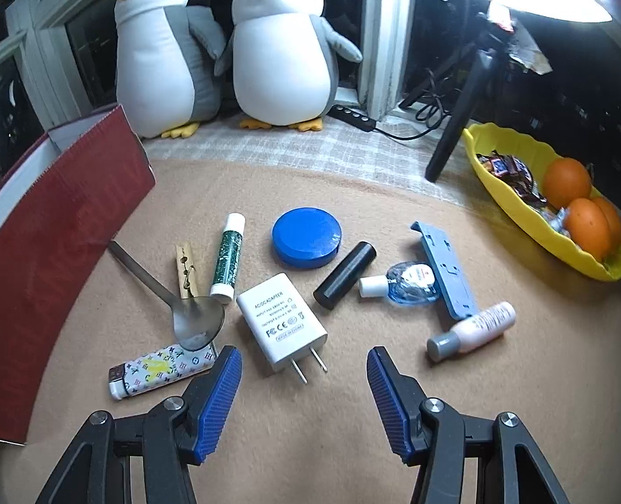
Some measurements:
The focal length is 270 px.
Pixel (x=330, y=482) has a depth from the camera of 107 millimeters.
Of the two, pixel (x=158, y=331) and pixel (x=161, y=189), the one nearest the camera is pixel (x=158, y=331).
Looking through the camera, pixel (x=128, y=411) is about 124 millimeters away.
